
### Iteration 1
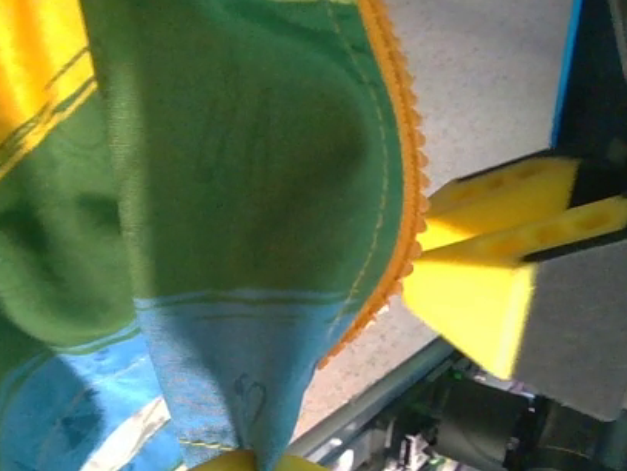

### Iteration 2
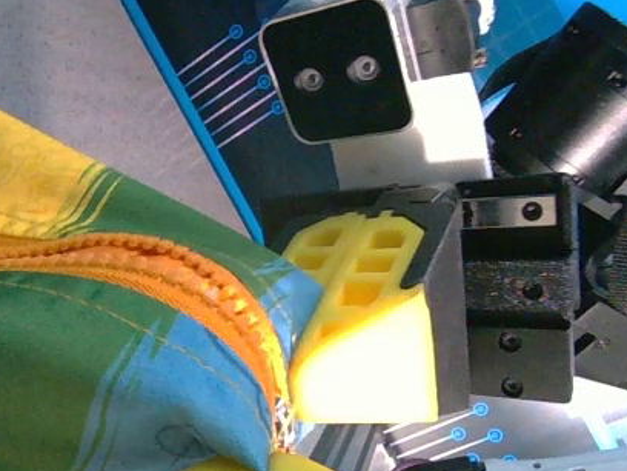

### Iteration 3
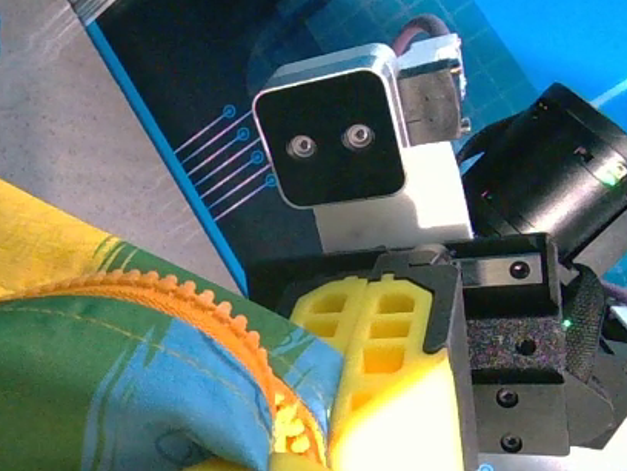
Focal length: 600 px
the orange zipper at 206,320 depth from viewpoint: 9.4 centimetres
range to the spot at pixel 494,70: 72.8 centimetres
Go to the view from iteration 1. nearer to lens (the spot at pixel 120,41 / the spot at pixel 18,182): the spot at pixel 120,41
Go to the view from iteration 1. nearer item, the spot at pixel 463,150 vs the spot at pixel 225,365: the spot at pixel 225,365
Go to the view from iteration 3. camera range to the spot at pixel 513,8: 72.1 centimetres
